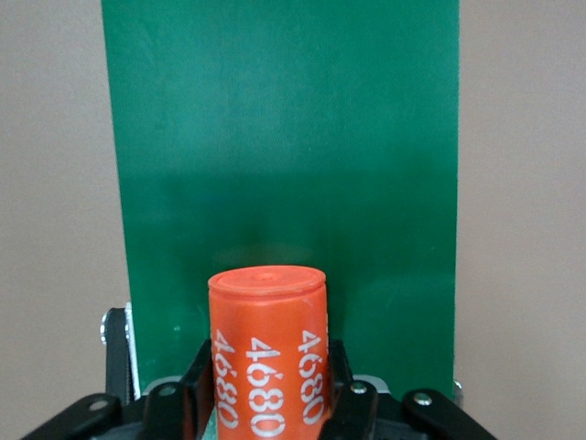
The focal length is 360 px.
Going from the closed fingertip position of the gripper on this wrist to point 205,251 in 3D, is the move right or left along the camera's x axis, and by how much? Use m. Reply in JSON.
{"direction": "left", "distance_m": 0.029}

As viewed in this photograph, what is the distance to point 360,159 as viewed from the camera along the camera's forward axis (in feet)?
0.510

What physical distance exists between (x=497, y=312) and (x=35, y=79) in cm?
33.4

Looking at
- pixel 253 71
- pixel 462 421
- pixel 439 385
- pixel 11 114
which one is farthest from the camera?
pixel 11 114

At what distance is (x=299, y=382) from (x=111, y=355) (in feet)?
0.381

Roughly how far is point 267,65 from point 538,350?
0.885 feet

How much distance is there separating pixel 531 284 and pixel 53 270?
32.0 cm

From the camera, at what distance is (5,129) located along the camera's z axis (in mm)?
207

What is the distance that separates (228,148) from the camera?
14.9 centimetres

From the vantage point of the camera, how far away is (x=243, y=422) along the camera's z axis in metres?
0.124

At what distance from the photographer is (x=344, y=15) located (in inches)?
5.83

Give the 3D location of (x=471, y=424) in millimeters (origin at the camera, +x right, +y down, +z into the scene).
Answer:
(47, 54, 95)

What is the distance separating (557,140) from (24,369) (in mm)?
382

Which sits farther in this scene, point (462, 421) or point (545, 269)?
point (545, 269)

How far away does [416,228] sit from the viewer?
0.160 meters

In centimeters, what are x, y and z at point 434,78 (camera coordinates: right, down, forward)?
(6.0, -6.3, 15.4)

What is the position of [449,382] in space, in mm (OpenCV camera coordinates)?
(73, 76, 169)

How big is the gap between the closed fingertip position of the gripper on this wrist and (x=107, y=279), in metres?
0.126

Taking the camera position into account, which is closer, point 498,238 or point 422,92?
point 422,92

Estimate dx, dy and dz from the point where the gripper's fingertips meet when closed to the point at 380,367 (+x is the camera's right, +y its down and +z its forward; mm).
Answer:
(50, 5, 3)

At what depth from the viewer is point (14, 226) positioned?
21.3cm

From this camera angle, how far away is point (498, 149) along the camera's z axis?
0.779ft

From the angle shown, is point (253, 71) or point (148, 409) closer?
point (148, 409)

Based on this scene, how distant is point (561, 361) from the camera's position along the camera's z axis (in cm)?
25.9

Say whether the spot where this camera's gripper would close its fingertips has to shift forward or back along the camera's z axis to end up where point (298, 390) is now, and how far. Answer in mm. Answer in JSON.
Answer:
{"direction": "back", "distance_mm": 39}

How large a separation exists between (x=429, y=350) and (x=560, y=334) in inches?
6.28

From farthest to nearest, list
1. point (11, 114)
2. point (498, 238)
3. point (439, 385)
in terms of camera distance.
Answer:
point (498, 238), point (11, 114), point (439, 385)
